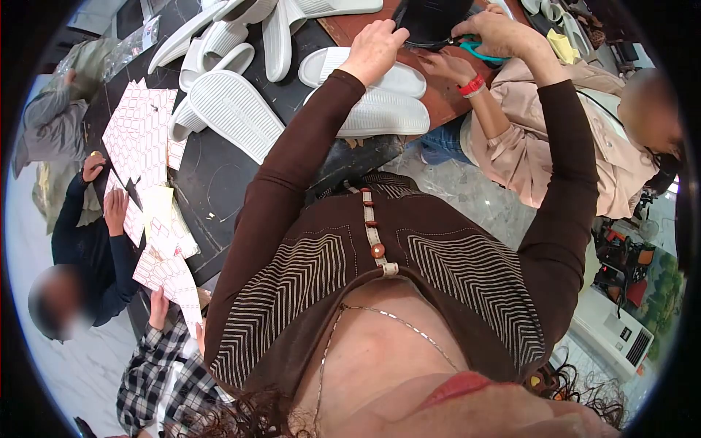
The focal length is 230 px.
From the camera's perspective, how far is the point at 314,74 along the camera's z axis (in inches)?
15.56

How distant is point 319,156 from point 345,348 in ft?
0.84

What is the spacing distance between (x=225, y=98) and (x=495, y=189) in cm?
179.1

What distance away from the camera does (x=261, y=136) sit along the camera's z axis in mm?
406

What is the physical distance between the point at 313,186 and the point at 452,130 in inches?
19.40

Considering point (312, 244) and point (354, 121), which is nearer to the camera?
point (312, 244)

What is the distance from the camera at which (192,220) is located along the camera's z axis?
0.49 m

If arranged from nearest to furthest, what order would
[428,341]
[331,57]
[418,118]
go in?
[428,341] < [331,57] < [418,118]

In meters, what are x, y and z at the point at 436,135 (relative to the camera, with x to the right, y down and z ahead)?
(0.300, -0.303, 0.706)

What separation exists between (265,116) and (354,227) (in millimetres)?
320

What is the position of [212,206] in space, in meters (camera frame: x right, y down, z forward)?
(-0.350, -0.040, 0.489)

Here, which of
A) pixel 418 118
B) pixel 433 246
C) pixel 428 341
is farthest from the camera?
pixel 418 118

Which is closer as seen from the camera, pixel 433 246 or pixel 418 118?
pixel 433 246

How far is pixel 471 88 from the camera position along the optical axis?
0.33m

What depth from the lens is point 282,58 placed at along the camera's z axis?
32.5 cm

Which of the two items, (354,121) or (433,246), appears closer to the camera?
(433,246)

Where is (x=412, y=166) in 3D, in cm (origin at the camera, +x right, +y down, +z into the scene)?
(40.1, -36.3, 139.2)

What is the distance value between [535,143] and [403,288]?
0.40 metres

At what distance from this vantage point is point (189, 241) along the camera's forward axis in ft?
1.62

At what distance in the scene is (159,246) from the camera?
0.49 meters

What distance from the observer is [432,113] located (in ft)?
1.57

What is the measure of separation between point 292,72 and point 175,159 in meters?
0.38

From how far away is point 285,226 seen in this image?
25.5cm
